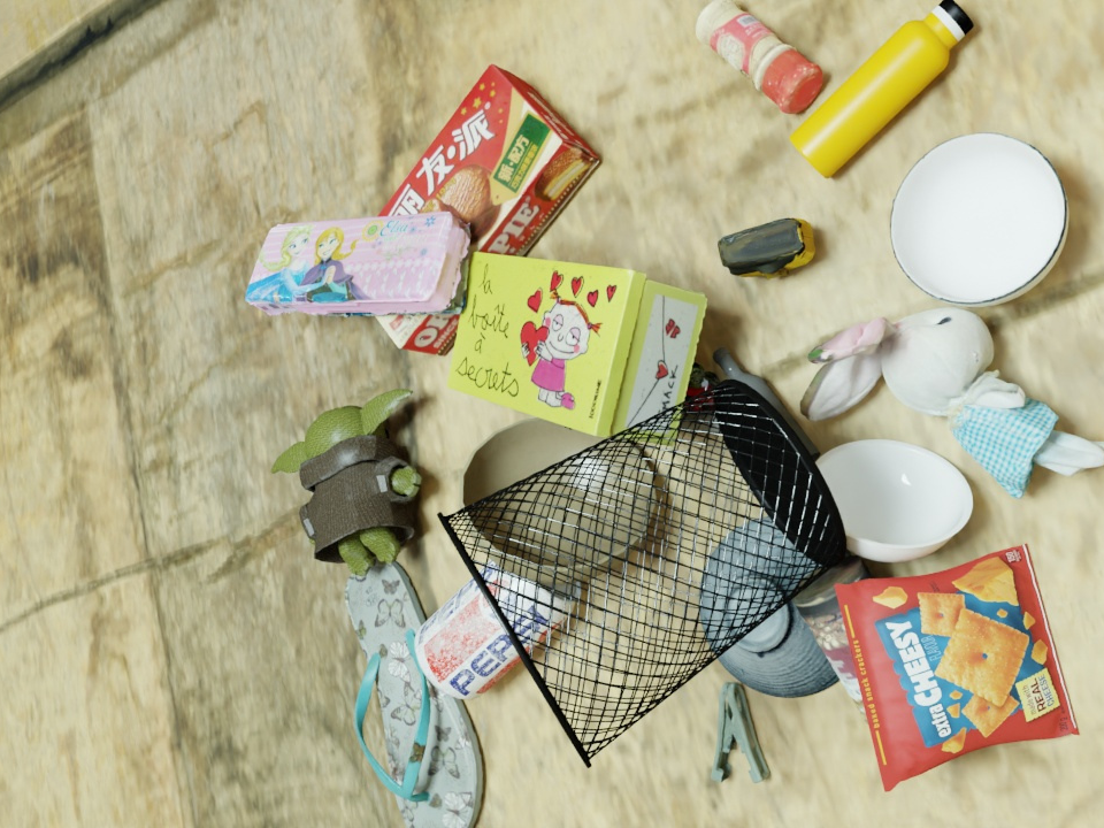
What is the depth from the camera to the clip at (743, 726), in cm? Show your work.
Edge pixels: (728, 681), (726, 779)
True span across the line of sight ≈ 7.4 cm
Span in the image = sqrt((728 - 726)^2 + (779 - 681)^2) = 98 px
Focal length ≈ 1060 px
Depth = focal length * true span / span in the image = 1060 * 7.4 / 98 = 80.0 cm
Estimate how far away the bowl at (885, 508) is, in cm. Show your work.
Edge pixels: (830, 492), (972, 493)
True span across the line of sight ≈ 9.8 cm
Span in the image = sqrt((972 - 830)^2 + (493 - 492)^2) = 142 px
Depth = focal length * true span / span in the image = 1060 * 9.8 / 142 = 73.2 cm
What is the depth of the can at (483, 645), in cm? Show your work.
Edge pixels: (433, 684), (536, 582)
True span across the line of sight ≈ 12.0 cm
Span in the image = sqrt((536 - 433)^2 + (684 - 582)^2) = 145 px
Depth = focal length * true span / span in the image = 1060 * 12.0 / 145 = 87.7 cm
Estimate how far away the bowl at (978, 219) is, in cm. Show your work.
Edge pixels: (891, 219), (1068, 219)
True span across the line of sight ≈ 11.9 cm
Span in the image = 1068 - 891 = 177 px
Depth = focal length * true span / span in the image = 1060 * 11.9 / 177 = 71.3 cm
